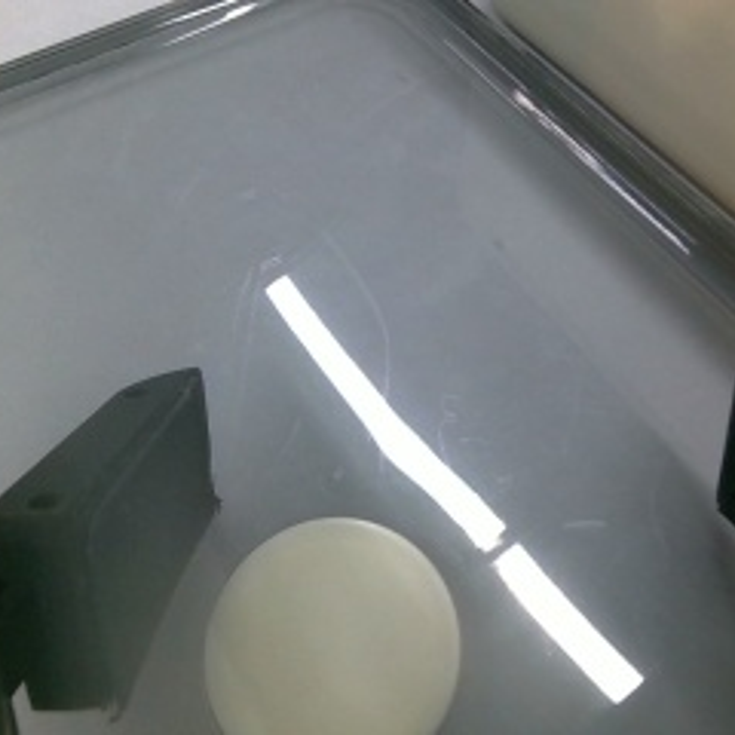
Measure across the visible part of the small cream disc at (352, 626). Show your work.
Actual size ≈ 3.6 cm
Edges: (209, 626), (457, 626)
Size in pixels = 457 - 209 = 248 px
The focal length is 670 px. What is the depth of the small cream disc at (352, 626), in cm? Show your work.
Distance = focal length * actual size / size in pixels = 670 * 3.6 / 248 = 9.7 cm
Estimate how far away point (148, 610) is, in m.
0.068
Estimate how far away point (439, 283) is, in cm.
12.8
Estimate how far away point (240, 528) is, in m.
0.106
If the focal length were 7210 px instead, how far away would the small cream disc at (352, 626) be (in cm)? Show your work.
Distance = focal length * actual size / size in pixels = 7210 * 3.6 / 248 = 104.7 cm
